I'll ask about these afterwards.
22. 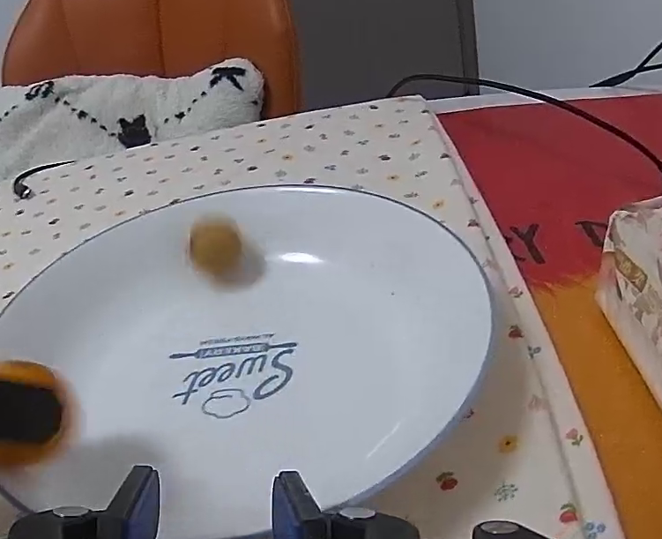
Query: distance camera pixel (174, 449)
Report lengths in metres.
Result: 0.238 m
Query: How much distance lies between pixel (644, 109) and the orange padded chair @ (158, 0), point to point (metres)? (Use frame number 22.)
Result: 0.698 m
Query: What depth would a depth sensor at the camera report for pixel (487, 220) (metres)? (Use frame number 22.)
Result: 0.351 m
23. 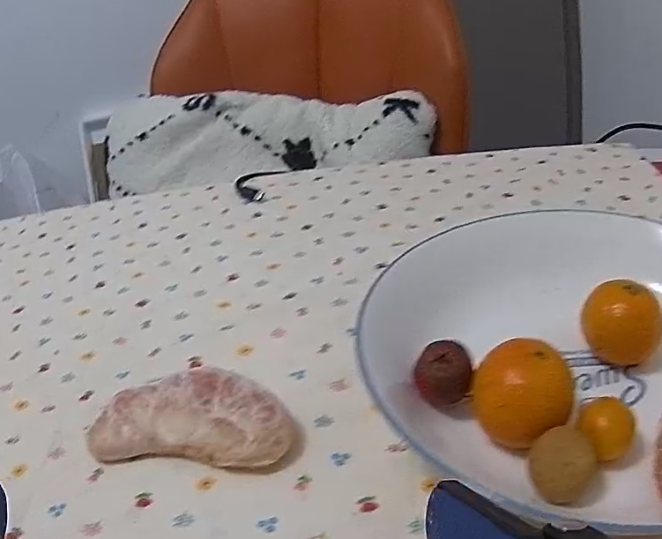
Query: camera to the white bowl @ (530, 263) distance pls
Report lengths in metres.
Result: 0.330 m
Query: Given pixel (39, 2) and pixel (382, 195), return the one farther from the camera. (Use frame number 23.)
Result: Pixel (39, 2)
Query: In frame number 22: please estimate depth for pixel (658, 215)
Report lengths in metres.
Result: 0.234 m
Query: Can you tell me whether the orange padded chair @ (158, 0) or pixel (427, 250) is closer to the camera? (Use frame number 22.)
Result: Pixel (427, 250)
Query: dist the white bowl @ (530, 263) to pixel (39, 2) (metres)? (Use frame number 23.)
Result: 1.651 m
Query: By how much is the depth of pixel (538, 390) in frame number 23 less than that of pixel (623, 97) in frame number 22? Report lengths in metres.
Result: 0.267 m
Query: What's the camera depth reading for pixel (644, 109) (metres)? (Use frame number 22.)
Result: 0.473 m
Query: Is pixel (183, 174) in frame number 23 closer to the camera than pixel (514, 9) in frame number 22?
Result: Yes
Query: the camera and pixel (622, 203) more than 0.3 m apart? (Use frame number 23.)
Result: Yes
